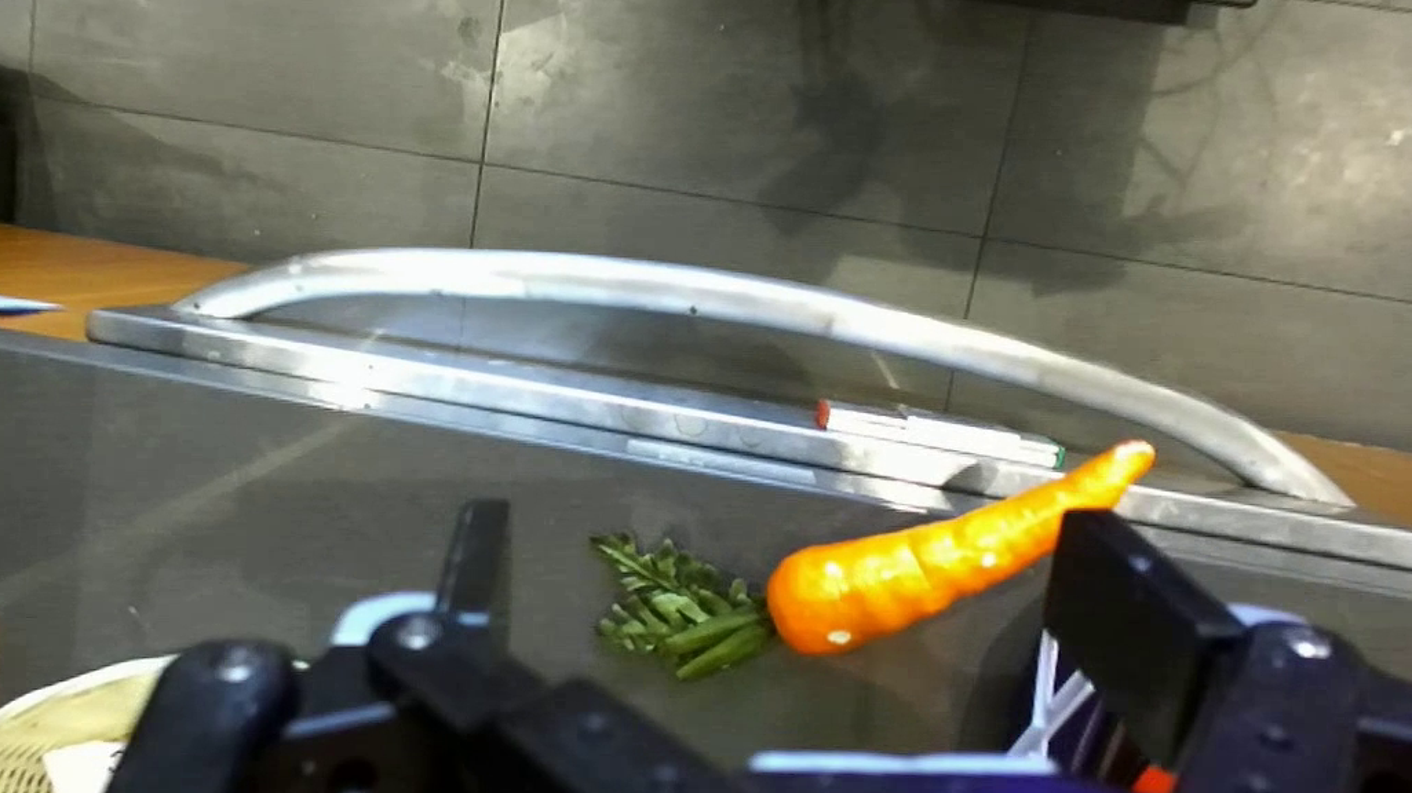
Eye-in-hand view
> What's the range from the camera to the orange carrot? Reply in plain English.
It's about 0.361 metres away.
